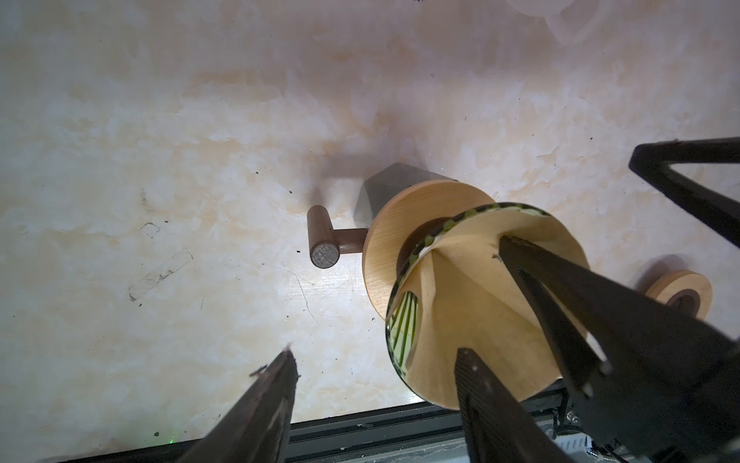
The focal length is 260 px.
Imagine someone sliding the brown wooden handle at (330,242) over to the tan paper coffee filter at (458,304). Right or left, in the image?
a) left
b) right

b

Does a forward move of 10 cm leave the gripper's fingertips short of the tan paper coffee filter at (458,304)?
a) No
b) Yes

a

